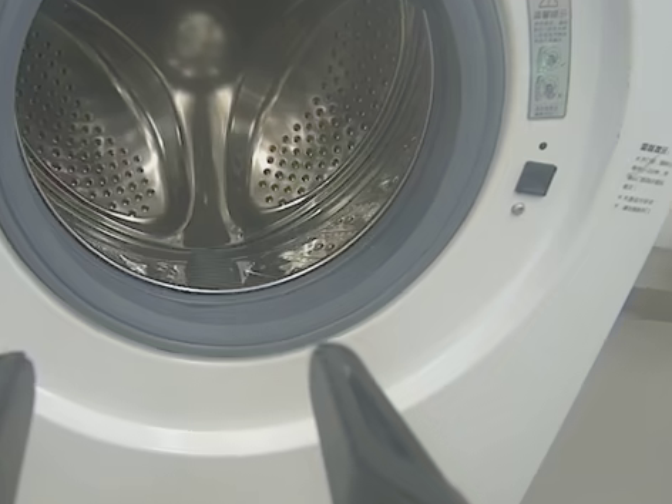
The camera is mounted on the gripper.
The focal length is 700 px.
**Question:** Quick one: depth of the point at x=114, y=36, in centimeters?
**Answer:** It's about 71.8 centimeters away.

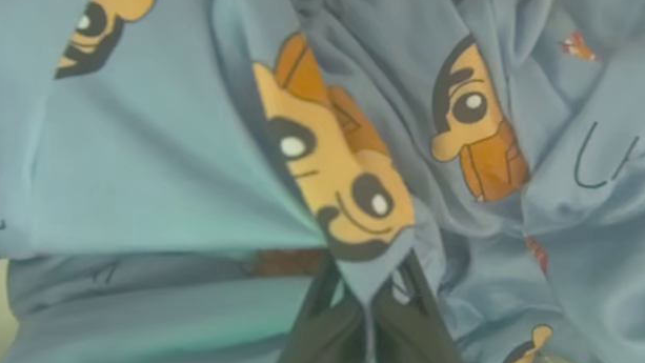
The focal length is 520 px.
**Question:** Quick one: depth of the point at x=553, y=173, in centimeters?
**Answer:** It's about 13.4 centimeters away.

